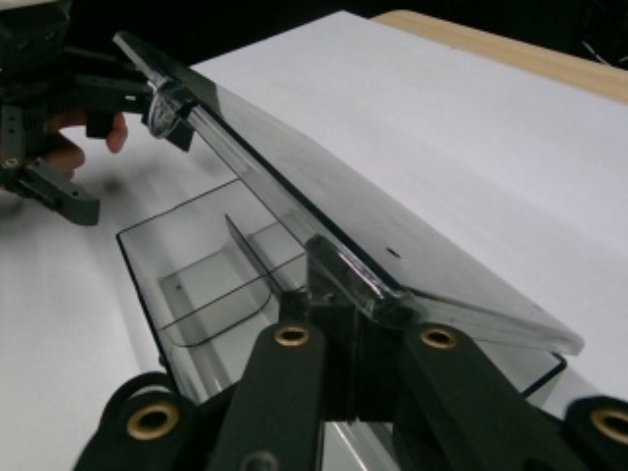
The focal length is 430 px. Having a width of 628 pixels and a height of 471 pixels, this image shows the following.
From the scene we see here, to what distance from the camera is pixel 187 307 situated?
9.61 inches

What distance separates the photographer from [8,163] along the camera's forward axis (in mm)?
225

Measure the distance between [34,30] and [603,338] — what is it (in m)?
0.33

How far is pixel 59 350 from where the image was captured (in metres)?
0.23

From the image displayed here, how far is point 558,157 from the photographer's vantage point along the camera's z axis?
30.3 centimetres

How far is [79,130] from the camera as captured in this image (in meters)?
0.43

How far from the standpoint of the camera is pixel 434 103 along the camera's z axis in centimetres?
37.8

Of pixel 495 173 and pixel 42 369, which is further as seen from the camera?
pixel 495 173

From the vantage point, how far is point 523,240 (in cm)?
25.1

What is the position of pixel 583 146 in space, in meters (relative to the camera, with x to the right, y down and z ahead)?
(0.191, -0.064, 0.309)

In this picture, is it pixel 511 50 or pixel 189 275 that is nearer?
pixel 189 275

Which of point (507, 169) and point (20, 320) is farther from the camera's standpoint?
point (507, 169)

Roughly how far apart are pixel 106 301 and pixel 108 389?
0.06m

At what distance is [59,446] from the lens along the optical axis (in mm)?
194

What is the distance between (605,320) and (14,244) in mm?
380

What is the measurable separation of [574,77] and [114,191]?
0.44 metres

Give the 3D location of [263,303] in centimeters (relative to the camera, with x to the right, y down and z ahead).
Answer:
(-2.7, 3.7, 23.1)
